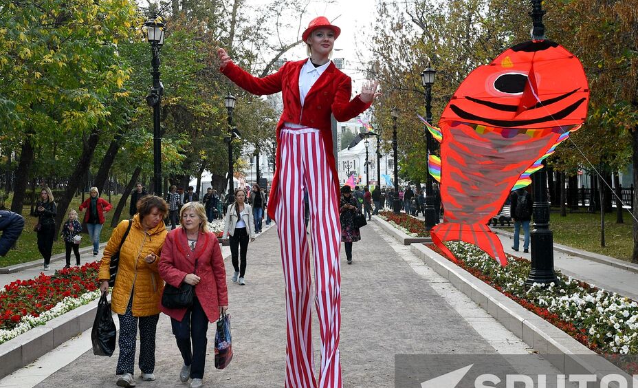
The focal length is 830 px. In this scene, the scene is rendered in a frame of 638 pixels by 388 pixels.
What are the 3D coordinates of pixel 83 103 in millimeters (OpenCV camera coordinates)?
(-5435, -2089, 19615)

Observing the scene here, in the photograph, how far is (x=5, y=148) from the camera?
3508 cm

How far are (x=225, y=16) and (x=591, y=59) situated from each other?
28007mm

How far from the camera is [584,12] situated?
14.8 meters

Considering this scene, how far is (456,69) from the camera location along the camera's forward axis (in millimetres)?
32486

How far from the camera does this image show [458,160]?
6403 mm

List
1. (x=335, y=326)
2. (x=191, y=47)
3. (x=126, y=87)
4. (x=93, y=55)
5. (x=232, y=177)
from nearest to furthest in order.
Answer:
(x=335, y=326) < (x=93, y=55) < (x=126, y=87) < (x=191, y=47) < (x=232, y=177)

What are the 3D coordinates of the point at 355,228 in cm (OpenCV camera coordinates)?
(79, 74, 1818)

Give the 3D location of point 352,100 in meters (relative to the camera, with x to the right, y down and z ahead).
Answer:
(0.19, -0.55, 4.85)

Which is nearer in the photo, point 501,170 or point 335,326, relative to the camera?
point 335,326

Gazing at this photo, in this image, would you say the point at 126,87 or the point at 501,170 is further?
the point at 126,87

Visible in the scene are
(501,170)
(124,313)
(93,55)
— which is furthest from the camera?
(93,55)

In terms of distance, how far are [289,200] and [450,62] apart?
94.2 ft

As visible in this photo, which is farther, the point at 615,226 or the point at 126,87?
the point at 615,226

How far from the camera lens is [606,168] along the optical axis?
121ft

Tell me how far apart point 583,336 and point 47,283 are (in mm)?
8493

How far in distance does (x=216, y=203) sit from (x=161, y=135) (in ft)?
31.8

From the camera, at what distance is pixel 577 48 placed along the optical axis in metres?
16.4

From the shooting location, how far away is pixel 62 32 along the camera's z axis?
63.2 ft

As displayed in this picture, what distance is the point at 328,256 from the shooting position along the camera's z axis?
481 centimetres

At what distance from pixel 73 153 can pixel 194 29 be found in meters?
6.38

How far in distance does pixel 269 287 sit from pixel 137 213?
7.64m

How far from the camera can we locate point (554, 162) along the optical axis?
27980 mm
